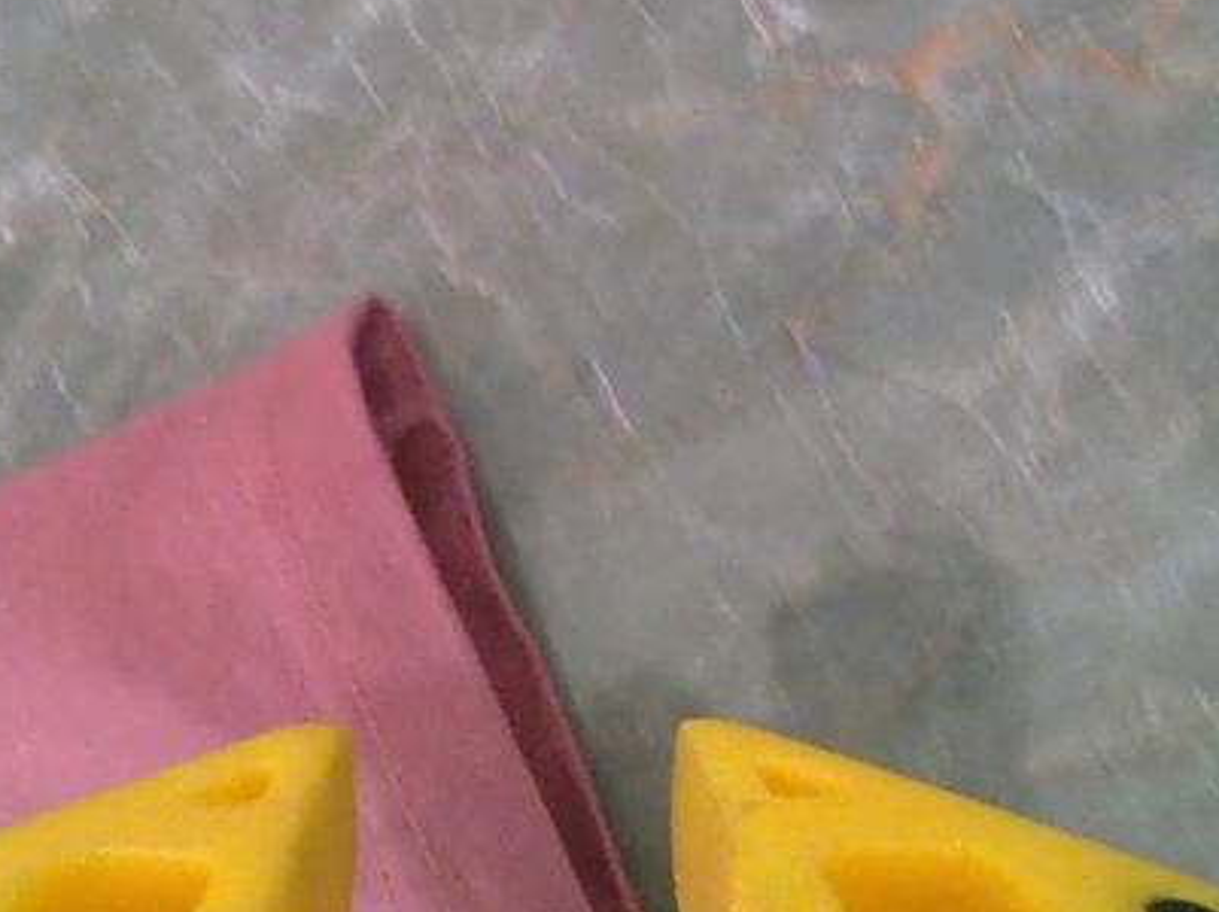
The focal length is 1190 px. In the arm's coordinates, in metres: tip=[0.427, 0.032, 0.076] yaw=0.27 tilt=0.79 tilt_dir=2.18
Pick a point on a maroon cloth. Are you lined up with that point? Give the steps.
Maroon cloth: pixel (250, 560)
Spot straight below the gripper: (663, 741)
Gap right in the image ≈ -0.056 m
Gap up in the image ≈ 0.024 m
Image right, in the arm's axes = (cos(yaw), sin(yaw)) = (cos(0.27), sin(0.27)) = (0.964, 0.267)
Image up, in the arm's axes = (-sin(yaw), cos(yaw)) = (-0.267, 0.964)
Move = gap right × image right + gap up × image up = -0.056 × (0.964, 0.267) + 0.024 × (-0.267, 0.964) = (-0.060, 0.008) m
New position = tip + move = (0.427, 0.032) + (-0.060, 0.008) = (0.367, 0.040) m
Distance to move = √((-0.060)² + 0.008²) = 0.061 m
Lined up (within 0.02 m)? 0.061 ≥ 0.02, so no
